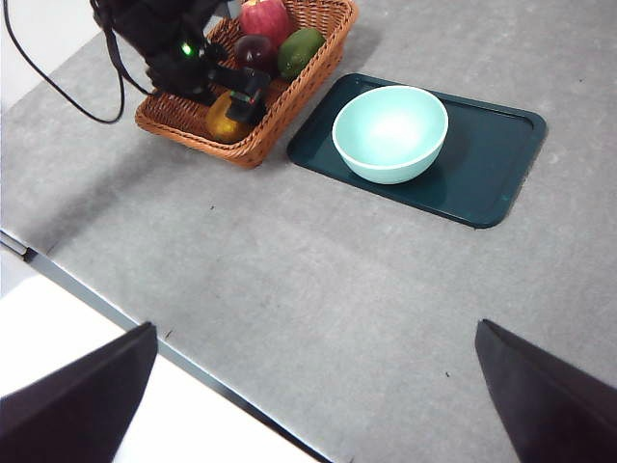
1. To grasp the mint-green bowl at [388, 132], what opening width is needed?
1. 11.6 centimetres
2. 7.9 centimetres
1
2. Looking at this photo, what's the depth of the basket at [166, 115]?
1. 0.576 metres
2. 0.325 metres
1
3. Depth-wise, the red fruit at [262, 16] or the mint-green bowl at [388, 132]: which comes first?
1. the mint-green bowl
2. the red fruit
1
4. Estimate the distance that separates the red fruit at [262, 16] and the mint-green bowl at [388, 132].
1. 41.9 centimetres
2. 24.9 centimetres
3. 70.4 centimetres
2
